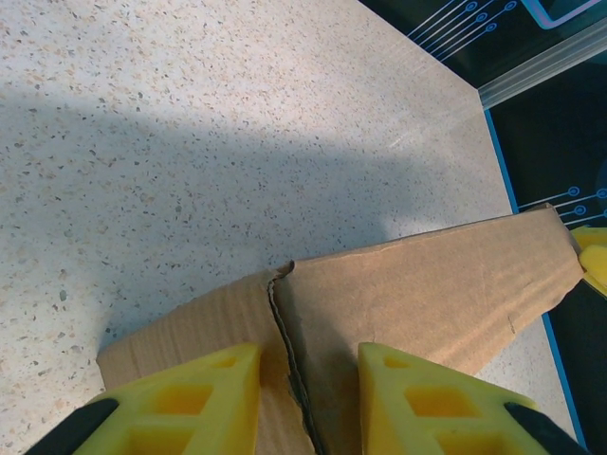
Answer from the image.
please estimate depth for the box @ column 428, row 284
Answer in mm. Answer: 135 mm
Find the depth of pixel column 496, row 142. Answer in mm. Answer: 774 mm
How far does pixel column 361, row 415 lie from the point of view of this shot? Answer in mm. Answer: 87 mm
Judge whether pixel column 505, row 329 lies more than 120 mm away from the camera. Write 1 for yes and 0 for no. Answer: 1
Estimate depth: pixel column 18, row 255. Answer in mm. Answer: 183 mm
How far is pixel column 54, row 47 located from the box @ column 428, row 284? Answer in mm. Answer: 254 mm
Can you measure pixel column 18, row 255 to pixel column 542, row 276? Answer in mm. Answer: 283 mm
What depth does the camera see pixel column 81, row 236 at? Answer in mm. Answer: 205 mm
